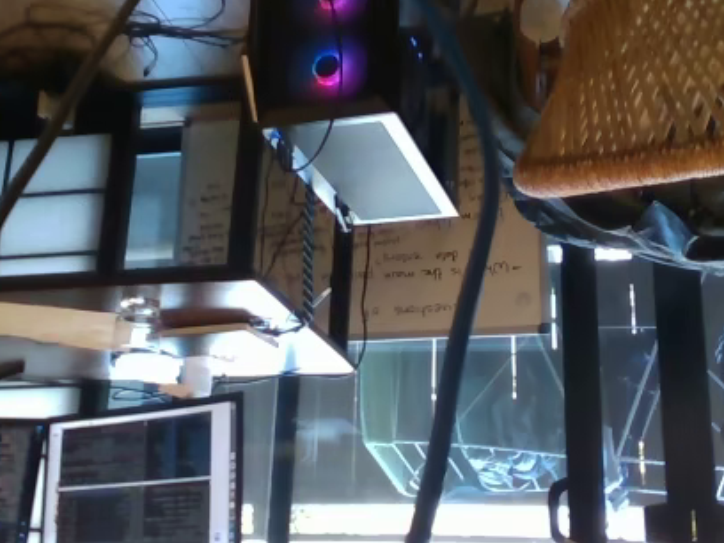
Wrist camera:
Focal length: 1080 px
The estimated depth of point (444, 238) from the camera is 243 centimeters.
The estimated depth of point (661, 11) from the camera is 143 centimeters.
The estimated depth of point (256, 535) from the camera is 256 centimeters.
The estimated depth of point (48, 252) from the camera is 256 centimeters.
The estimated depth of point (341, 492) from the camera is 297 centimeters.
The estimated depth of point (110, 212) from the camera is 256 centimeters.
